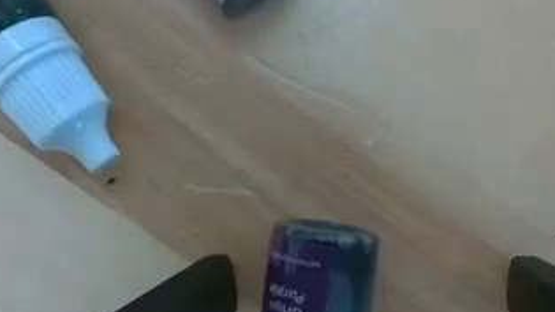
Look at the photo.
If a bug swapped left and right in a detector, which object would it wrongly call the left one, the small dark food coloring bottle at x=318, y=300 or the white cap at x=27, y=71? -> the small dark food coloring bottle
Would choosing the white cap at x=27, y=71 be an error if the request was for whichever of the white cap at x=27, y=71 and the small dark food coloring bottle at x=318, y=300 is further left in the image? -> no
